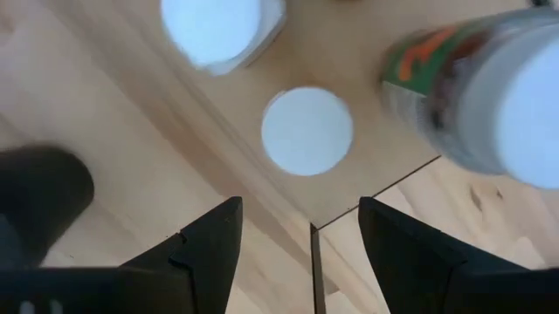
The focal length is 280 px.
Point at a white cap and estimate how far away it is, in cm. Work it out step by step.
Position in the image: (307, 123)
Edges: (261, 131), (352, 131)
Size in pixels = 352 - 261 = 91 px
Physical size ≈ 4.5 cm
Depth = focal length * physical size / size in pixels = 280 * 4.5 / 91 = 13.8 cm
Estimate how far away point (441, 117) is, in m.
0.11
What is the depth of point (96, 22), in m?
0.24
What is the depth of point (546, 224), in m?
0.27
